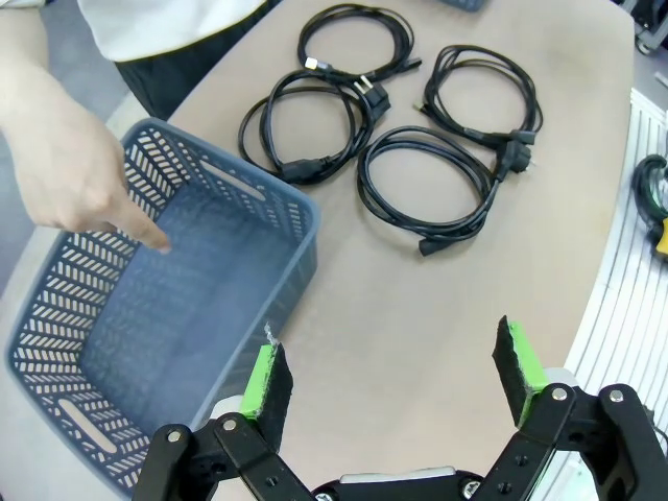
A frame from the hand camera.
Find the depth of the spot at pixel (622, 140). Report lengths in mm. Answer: 445 millimeters
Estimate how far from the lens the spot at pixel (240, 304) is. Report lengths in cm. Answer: 40.2 centimeters
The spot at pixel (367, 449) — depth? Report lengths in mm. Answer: 359 millimeters
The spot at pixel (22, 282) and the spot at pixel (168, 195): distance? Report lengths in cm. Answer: 148.4 centimeters
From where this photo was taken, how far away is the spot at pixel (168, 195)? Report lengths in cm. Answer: 43.0 centimeters
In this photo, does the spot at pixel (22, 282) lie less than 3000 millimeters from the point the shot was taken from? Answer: yes
